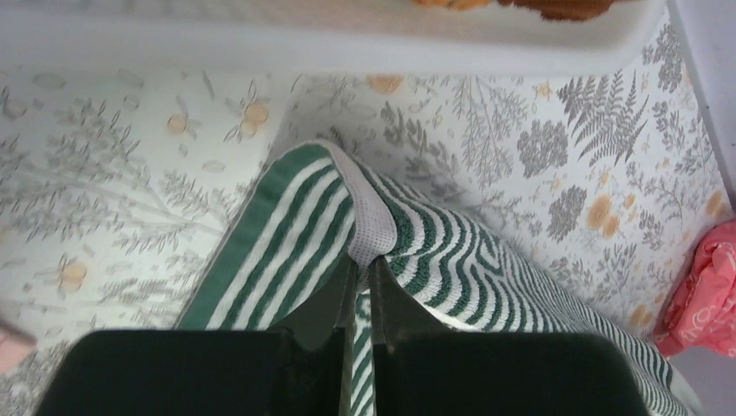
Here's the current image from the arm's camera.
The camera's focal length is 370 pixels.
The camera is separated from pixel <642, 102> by 390 millimetres.
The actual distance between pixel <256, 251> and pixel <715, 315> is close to 712 millimetres.
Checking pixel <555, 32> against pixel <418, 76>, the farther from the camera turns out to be pixel <418, 76>.
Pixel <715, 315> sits 576 millimetres from the camera.
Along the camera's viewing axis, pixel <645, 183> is 448 millimetres out.
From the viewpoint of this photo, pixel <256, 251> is 234 millimetres away.
